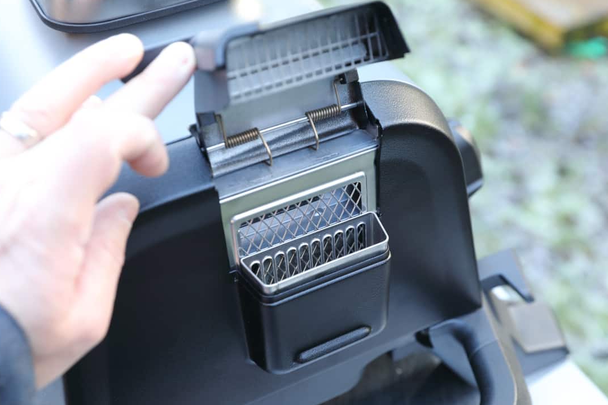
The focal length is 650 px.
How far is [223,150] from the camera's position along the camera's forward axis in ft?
1.63

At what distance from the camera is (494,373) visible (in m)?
0.65

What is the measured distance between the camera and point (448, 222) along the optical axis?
24.6 inches

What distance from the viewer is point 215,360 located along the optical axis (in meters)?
0.57

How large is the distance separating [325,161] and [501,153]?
59.0 inches

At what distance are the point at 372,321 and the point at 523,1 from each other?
204 centimetres

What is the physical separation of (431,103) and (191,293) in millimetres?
271

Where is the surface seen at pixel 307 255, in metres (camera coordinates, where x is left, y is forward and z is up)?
(0.00, 0.55, -0.04)

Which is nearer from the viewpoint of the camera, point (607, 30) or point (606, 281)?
point (606, 281)

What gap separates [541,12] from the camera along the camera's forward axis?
2251 mm

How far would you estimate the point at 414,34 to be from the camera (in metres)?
2.35

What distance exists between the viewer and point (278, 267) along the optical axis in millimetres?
545

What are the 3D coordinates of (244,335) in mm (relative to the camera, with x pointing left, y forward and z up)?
(52, 576, -118)

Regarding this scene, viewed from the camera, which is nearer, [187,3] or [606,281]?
[187,3]

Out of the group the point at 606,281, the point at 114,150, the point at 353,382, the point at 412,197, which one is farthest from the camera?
the point at 606,281

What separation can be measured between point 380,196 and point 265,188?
0.12m

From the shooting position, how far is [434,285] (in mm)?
660

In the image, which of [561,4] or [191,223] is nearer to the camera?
[191,223]

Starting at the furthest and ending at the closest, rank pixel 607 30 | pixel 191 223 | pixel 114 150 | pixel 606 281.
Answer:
pixel 607 30 → pixel 606 281 → pixel 191 223 → pixel 114 150

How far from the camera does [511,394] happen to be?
632 millimetres

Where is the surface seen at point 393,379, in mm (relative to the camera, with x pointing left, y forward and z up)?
(-103, 749, -204)

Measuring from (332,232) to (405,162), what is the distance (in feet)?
0.29

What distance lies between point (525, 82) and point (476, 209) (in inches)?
23.8
